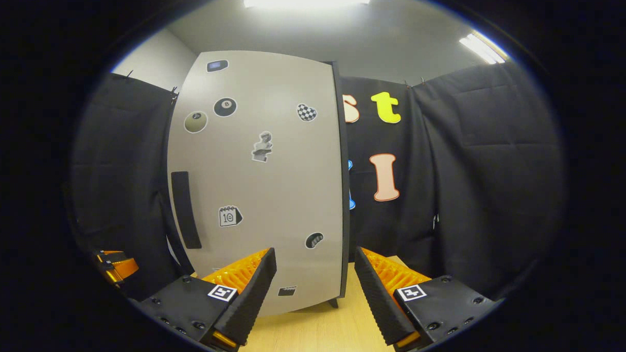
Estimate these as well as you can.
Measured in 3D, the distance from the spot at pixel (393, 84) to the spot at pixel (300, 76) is 1122 mm.
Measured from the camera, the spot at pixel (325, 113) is 342 mm away.
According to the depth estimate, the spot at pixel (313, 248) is 329 mm from the camera.
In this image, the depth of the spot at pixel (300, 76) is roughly 318 mm.
